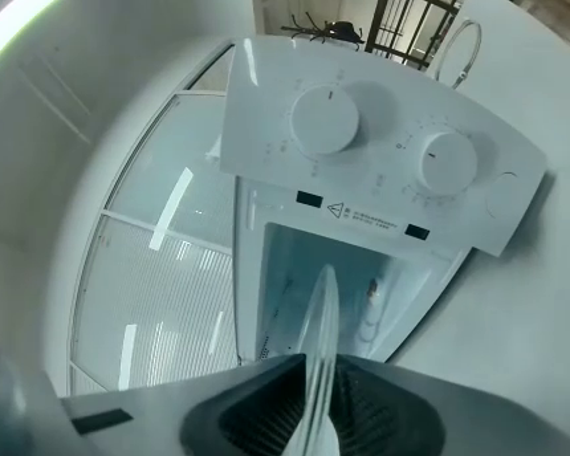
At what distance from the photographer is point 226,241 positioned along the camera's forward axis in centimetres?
104.8

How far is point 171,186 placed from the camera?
1194mm

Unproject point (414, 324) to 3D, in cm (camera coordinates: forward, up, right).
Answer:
(19.3, -11.5, 15.5)

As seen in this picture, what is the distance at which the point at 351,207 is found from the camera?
0.164m

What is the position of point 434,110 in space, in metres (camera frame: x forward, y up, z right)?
(0.093, 0.074, 0.084)

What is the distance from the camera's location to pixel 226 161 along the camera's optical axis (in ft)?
0.489

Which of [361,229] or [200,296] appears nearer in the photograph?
[361,229]

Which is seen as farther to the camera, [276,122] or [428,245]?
[428,245]

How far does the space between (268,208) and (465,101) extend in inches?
6.74

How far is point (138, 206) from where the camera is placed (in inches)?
46.50

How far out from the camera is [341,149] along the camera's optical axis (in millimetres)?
110

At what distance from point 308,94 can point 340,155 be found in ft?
0.138

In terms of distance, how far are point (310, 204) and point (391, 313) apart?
0.605 feet

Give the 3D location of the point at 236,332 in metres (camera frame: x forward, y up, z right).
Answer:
(0.289, -0.159, -0.080)

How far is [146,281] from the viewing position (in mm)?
1025

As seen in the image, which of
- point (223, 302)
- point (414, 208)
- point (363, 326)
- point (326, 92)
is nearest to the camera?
point (326, 92)

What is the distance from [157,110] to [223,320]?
162.2 cm

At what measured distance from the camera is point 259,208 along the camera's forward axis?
7.51 inches

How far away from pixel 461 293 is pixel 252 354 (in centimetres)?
33.2

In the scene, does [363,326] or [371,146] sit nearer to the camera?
[371,146]

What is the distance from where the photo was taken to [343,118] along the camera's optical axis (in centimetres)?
10.3

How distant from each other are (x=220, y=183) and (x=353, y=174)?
44.66 inches

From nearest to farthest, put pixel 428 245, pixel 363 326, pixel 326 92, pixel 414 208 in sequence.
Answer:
pixel 326 92
pixel 414 208
pixel 428 245
pixel 363 326
